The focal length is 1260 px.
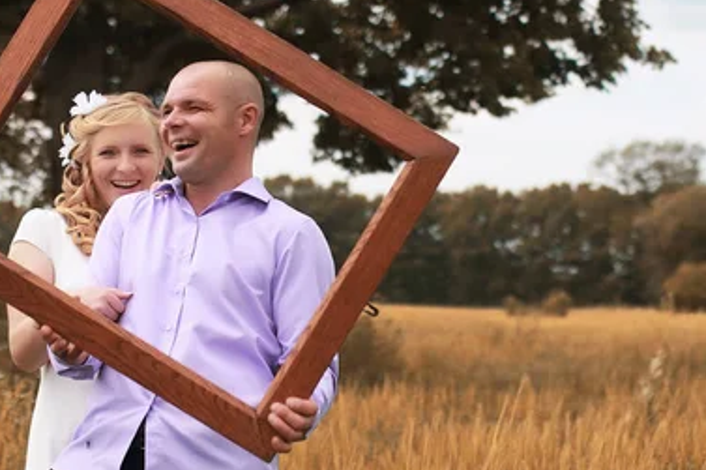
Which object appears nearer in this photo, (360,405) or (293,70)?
(293,70)

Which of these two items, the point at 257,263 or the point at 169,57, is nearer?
the point at 257,263

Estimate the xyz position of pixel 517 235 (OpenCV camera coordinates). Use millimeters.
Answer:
(8134, -1, 62050)

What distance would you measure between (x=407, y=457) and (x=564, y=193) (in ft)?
218

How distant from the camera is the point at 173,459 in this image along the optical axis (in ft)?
8.57

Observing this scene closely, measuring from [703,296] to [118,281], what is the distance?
38789 millimetres

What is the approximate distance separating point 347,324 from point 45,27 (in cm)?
85

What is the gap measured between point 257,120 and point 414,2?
441 inches

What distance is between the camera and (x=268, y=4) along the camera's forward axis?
45.6 feet

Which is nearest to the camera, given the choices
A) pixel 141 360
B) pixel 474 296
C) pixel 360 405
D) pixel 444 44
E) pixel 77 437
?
pixel 141 360

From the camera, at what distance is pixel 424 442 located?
5.63 metres

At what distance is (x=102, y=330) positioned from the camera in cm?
231

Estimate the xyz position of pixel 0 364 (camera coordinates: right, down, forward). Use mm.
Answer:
(-2805, 1028, 10100)

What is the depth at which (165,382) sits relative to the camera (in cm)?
230

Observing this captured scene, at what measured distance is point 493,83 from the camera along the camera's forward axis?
44.8 feet

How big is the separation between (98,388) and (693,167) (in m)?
76.5

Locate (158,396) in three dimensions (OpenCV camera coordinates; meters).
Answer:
(-0.38, 0.31, 2.45)

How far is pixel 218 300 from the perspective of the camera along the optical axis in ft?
8.47

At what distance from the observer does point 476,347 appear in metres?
16.4

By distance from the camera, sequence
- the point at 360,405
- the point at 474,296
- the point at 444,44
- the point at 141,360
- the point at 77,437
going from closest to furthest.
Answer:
the point at 141,360 → the point at 77,437 → the point at 360,405 → the point at 444,44 → the point at 474,296

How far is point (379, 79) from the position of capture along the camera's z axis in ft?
47.5

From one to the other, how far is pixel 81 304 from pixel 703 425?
4.60 meters

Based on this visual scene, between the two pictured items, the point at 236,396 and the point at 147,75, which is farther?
the point at 147,75
